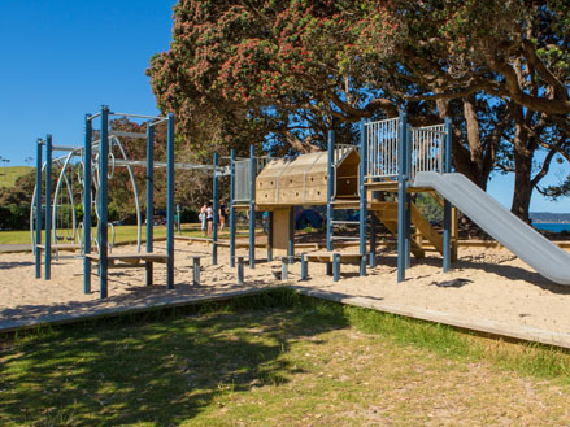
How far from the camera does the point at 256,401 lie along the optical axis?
4730mm

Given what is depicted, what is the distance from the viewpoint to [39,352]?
6.34m

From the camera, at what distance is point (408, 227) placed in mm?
11293

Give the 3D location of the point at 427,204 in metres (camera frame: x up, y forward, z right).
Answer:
(0.81, 48.43, 12.66)

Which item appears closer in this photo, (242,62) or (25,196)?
(242,62)

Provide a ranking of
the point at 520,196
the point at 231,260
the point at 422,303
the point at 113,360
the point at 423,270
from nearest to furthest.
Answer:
the point at 113,360
the point at 422,303
the point at 423,270
the point at 231,260
the point at 520,196

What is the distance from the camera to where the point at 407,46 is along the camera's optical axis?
14.6 meters

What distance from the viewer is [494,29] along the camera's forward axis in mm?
12048

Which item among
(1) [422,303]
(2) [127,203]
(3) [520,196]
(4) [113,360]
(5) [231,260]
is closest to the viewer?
(4) [113,360]

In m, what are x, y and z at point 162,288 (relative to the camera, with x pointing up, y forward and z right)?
(-1.39, 10.57, -2.24)

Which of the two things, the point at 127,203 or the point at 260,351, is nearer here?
the point at 260,351

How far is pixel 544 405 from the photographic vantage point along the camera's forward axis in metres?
4.48

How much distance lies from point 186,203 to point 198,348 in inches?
1420

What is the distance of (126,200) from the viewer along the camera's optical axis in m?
42.4

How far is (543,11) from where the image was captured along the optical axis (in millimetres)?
20541

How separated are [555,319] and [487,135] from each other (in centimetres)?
2179

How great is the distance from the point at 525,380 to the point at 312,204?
26.3ft

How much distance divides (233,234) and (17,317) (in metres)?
7.18

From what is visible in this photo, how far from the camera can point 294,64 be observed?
1631 centimetres

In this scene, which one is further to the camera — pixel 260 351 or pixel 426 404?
pixel 260 351

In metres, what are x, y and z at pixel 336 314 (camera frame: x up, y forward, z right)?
(-1.44, 7.94, 0.75)

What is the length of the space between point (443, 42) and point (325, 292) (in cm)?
864

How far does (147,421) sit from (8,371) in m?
2.11
